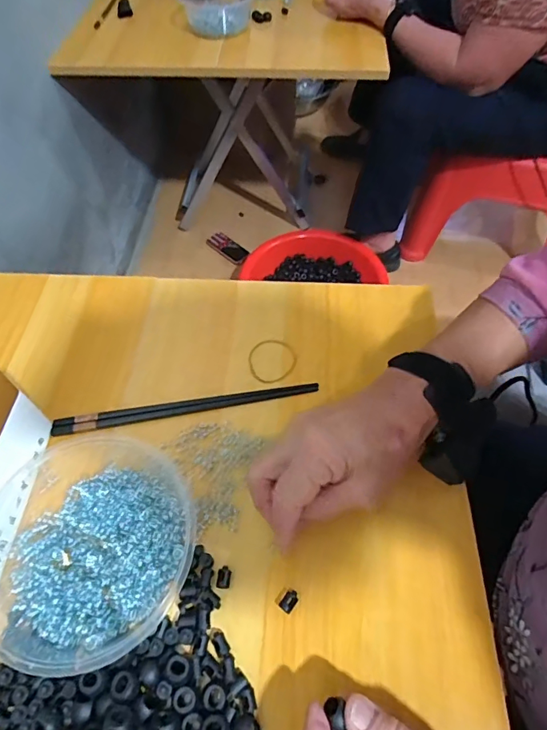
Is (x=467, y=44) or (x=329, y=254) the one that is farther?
(x=329, y=254)

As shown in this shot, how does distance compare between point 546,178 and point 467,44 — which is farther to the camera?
point 546,178

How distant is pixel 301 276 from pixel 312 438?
93.1 cm

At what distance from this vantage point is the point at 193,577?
1.066 feet

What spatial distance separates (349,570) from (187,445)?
163 mm

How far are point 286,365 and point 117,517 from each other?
197mm

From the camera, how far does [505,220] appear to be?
126.1cm

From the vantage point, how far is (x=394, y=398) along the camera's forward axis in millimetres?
313

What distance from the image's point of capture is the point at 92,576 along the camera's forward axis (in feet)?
1.009

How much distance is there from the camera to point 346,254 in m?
1.121

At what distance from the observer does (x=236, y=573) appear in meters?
0.330

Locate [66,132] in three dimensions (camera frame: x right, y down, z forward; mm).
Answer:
(-402, -451, 856)

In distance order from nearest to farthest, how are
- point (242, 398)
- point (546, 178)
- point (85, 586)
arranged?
1. point (85, 586)
2. point (242, 398)
3. point (546, 178)

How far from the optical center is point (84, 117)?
36.39 inches

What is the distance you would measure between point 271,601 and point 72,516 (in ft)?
0.526

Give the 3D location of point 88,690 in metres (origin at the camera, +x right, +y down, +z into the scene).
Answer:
(-0.115, 0.202, 0.278)

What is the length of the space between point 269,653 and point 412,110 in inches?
37.07

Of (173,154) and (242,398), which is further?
(173,154)

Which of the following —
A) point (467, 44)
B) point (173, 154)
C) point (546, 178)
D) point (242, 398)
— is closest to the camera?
point (242, 398)

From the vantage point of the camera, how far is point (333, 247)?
1.115m

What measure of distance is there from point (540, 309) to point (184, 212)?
1.166 m

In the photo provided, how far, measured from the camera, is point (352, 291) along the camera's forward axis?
0.476 m

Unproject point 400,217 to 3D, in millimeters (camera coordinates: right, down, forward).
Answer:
(320, -371, 1118)
